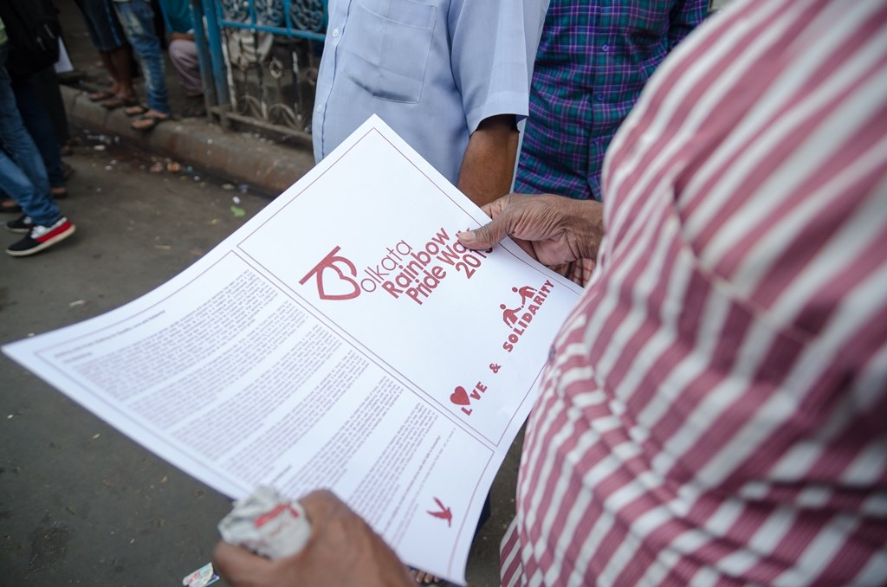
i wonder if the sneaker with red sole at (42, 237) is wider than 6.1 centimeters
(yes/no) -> Yes
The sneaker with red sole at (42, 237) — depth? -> 2.293 meters
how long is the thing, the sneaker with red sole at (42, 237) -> 0.260 meters
